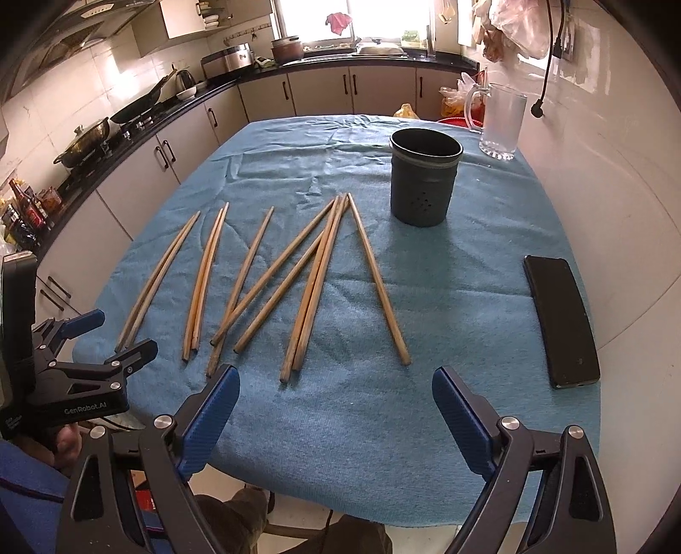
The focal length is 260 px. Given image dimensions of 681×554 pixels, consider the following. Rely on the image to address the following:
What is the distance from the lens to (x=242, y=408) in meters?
0.196

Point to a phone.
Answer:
[562,319]

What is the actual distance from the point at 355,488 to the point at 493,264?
0.264m

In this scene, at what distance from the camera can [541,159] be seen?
465 mm

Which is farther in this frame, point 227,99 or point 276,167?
point 227,99

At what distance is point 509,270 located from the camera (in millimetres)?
251

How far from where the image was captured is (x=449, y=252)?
10.72 inches

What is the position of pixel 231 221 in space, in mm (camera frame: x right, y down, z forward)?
(-148, -104, 341)

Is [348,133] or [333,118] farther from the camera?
[333,118]

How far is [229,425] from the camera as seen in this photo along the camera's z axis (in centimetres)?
18.6

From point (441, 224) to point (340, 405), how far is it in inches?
9.44

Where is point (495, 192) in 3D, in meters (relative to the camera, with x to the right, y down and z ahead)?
(0.249, -0.158, 0.329)

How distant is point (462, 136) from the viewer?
0.447 metres

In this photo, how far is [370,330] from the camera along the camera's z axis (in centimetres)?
23.1

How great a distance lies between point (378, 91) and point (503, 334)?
4.843 ft

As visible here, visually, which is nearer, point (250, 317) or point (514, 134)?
point (250, 317)

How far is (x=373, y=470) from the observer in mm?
162

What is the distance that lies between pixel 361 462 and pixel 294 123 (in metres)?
0.672
